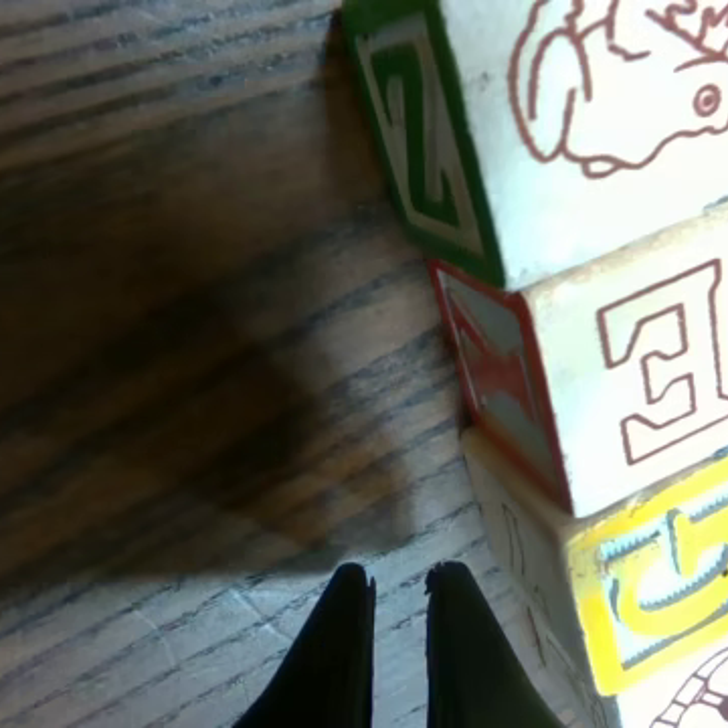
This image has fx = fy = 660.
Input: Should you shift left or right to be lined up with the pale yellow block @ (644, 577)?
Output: Confirmed: right.
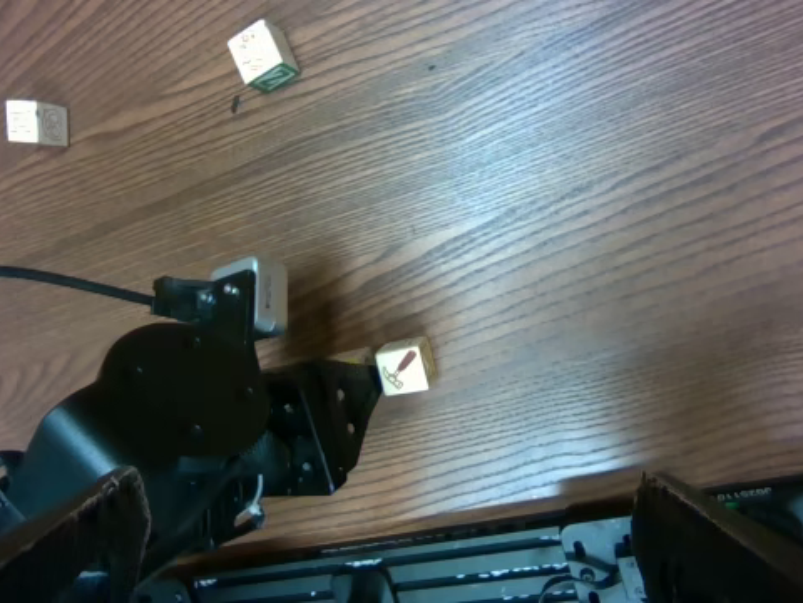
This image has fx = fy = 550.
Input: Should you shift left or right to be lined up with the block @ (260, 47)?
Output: Confirmed: left.
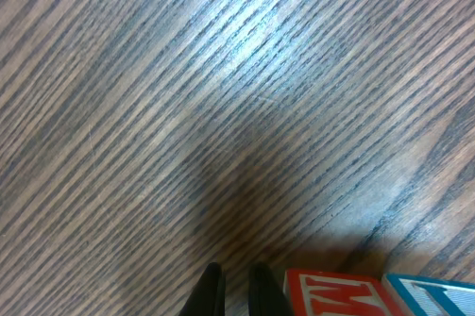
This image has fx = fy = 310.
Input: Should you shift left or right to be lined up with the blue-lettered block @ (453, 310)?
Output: Confirmed: right.
